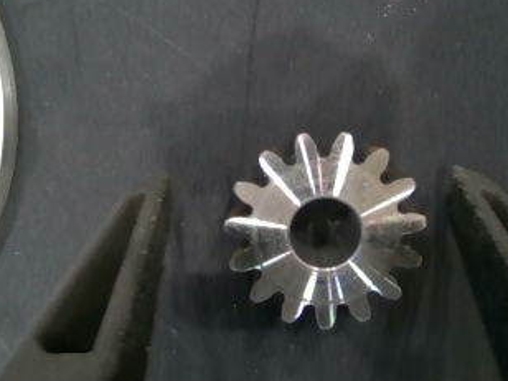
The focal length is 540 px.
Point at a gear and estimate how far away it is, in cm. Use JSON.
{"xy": [325, 226], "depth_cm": 12.2}
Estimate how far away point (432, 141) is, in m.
0.131
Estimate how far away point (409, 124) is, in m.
0.131
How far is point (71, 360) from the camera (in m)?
0.075
